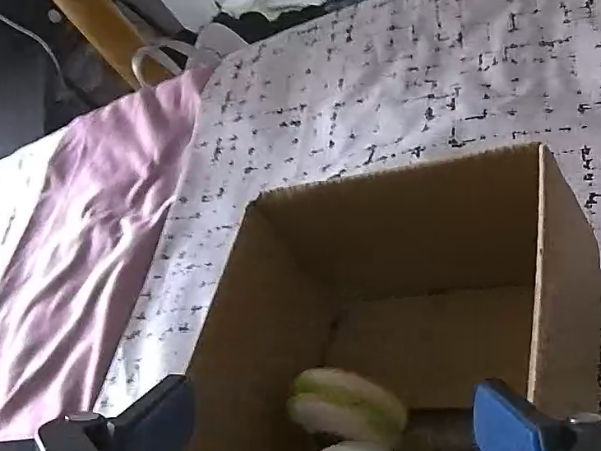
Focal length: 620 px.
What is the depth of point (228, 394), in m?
0.271
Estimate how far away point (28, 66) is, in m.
1.174
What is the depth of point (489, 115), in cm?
38.3
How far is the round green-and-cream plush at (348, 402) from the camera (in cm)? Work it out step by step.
Real size ≈ 3.0 cm
Endpoints: (341, 439), (355, 373)
Apparent size = √((355 - 341)² + (439 - 373)²) = 67 px
Depth = focal length × real size / apparent size = 620 × 3.0 / 67 = 27.8 cm
